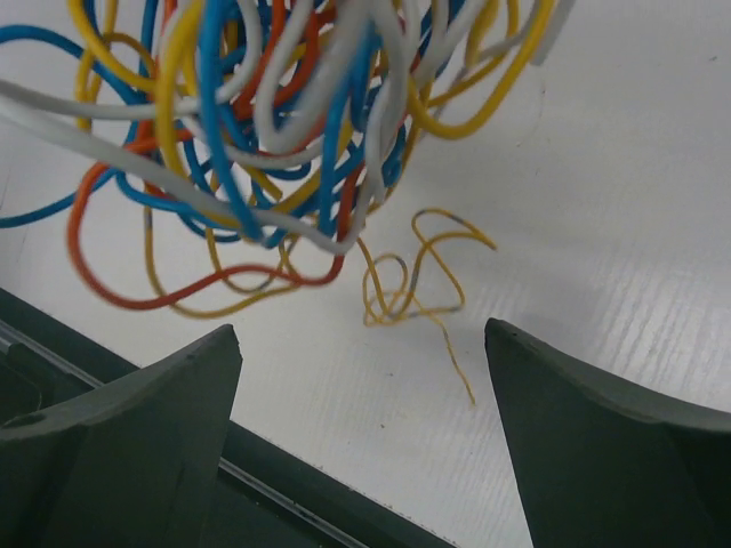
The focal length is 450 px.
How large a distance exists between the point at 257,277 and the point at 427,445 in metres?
0.14

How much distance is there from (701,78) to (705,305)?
102mm

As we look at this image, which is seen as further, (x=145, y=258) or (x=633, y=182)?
(x=145, y=258)

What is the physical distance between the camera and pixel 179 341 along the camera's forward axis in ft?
0.99

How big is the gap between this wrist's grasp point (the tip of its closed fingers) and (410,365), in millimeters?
99

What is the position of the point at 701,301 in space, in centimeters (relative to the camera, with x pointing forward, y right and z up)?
(19.4, 14.7, -1.0)

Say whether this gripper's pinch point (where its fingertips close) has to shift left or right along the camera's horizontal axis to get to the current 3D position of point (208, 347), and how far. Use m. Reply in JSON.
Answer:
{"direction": "left", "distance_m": 0.041}

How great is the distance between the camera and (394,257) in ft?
0.81

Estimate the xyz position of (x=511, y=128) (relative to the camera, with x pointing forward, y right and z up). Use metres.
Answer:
(0.228, 0.074, 0.078)

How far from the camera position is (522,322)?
0.22 meters

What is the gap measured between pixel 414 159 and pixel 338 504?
200mm

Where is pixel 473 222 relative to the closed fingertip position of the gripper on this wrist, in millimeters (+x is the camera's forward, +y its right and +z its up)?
(83, 57, 48)

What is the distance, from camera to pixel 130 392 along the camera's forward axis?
8.9 cm

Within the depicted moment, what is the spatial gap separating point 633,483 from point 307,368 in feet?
0.69

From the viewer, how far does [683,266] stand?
19.7 centimetres

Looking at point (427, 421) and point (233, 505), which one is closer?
point (427, 421)

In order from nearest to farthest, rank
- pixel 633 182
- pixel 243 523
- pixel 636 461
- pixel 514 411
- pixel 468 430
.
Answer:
pixel 636 461
pixel 514 411
pixel 633 182
pixel 468 430
pixel 243 523

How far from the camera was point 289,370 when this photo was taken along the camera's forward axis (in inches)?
10.58

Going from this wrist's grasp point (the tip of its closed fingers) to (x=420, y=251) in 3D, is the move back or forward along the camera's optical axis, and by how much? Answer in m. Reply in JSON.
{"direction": "forward", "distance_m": 0.093}

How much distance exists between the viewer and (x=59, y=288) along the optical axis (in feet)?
1.15

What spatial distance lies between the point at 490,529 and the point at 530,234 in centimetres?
14.9

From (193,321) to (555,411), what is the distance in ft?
0.84

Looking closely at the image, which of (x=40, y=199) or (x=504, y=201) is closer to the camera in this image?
(x=504, y=201)

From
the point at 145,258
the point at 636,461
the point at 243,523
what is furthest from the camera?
the point at 145,258

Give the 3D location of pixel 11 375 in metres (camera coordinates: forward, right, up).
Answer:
(0.360, -0.290, -0.077)

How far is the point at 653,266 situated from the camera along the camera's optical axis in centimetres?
20.1

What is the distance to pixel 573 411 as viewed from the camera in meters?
0.09
